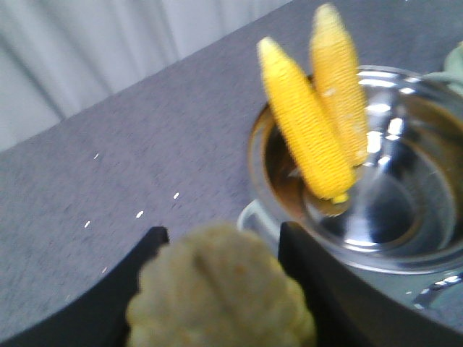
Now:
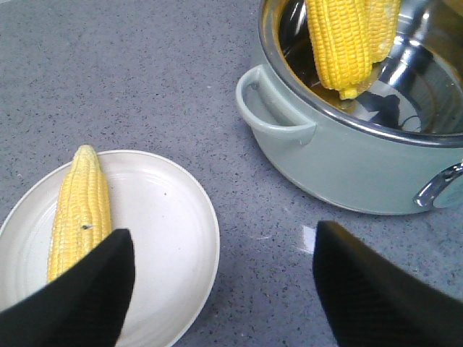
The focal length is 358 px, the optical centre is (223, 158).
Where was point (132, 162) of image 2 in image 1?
hidden
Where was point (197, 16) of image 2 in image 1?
[198, 125]
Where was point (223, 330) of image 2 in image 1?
out of view
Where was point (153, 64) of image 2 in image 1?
[165, 179]
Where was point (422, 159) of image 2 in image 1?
[405, 281]
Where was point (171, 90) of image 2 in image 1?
[184, 203]
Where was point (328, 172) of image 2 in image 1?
hidden
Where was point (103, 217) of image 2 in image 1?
out of view
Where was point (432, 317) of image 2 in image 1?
on the gripper
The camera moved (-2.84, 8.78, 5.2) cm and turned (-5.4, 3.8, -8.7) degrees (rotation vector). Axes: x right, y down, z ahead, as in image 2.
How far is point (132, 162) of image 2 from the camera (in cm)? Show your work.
Match in image 1: hidden, so can't triangulate
Depth ≈ 36.5 cm
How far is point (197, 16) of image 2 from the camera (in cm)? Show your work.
Match in image 1: (198, 125)
Lens distortion: small
With the camera's turn undone = (198, 125) rotated by (5.4, -3.8, 8.7) degrees = (182, 85)
Parallax in y = 85 − 16 = 69 px
Pixels from centre = 85 − 158 = -73 px
Depth = (focal length × move down − pixels from centre × move ahead) / parallax = (358 × 8.78 − (-73) × 5.2) / 69 = (3143.24 − (-379.6)) / 69 = 3522.84 / 69 = 51.1 cm
